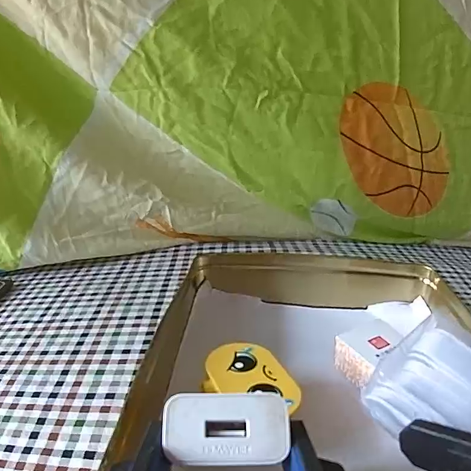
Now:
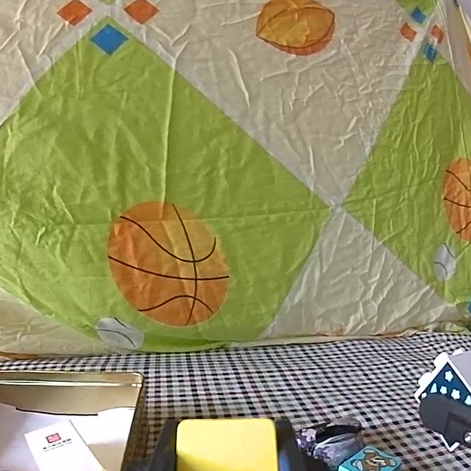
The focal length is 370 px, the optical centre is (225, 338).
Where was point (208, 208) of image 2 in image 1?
[436, 102]
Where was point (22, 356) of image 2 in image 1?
[209, 239]
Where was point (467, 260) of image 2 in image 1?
out of view
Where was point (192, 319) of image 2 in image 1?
[412, 211]
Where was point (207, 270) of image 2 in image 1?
[432, 163]
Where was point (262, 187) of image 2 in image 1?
out of view
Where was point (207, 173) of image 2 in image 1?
[435, 66]
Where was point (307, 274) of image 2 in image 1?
out of view
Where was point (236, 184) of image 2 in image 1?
[459, 83]
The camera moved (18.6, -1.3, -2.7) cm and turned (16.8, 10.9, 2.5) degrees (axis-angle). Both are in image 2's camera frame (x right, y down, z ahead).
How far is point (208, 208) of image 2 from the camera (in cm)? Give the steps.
In image 1: (436, 102)
Lens distortion: too large to triangulate
Depth ≈ 44.3 cm
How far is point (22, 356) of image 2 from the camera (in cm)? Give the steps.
In image 1: (209, 239)
Lens distortion: too large to triangulate
Depth ≈ 46.1 cm
